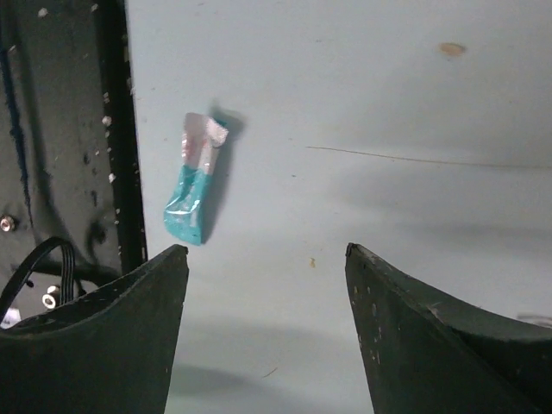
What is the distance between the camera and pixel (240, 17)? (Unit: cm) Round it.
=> Around 17 centimeters.
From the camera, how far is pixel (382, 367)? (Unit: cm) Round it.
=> Around 10 centimeters.
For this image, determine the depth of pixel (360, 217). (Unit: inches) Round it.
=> Around 8 inches.
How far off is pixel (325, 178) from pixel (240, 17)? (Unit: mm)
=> Around 86 millimeters.
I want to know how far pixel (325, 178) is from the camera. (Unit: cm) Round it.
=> Around 19 centimeters.
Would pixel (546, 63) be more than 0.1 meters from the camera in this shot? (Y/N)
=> Y.
